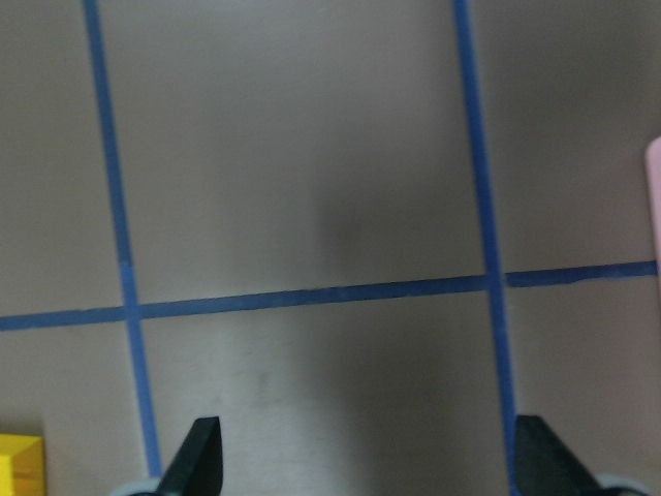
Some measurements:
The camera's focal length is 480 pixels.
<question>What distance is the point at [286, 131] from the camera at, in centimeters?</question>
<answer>32.0 centimeters</answer>
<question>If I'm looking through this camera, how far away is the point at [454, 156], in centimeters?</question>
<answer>31.8 centimeters</answer>
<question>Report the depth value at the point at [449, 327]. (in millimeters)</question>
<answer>320 millimeters</answer>
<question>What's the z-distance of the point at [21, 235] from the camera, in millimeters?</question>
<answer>323 millimeters</answer>
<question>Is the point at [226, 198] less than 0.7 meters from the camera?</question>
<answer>yep</answer>
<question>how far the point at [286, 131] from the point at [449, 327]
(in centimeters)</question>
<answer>17.0 centimeters</answer>
